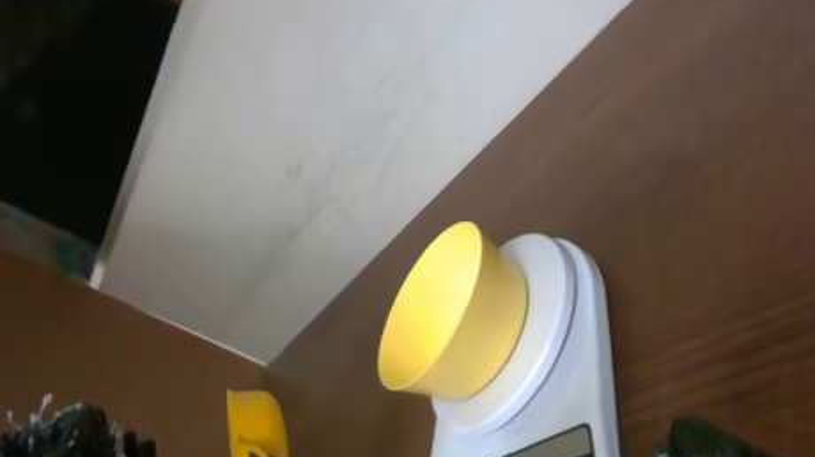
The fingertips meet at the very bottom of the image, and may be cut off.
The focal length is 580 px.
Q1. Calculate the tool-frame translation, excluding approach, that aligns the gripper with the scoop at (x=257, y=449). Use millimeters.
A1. 75 millimeters left / 171 millimeters down

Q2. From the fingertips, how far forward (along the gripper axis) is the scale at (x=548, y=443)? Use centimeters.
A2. Around 15.6 centimeters

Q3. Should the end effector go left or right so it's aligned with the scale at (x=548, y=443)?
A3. Right

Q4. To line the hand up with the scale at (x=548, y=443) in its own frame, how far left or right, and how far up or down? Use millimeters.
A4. 81 millimeters right / 157 millimeters down

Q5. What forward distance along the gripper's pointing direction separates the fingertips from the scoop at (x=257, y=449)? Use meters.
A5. Around 0.165 meters

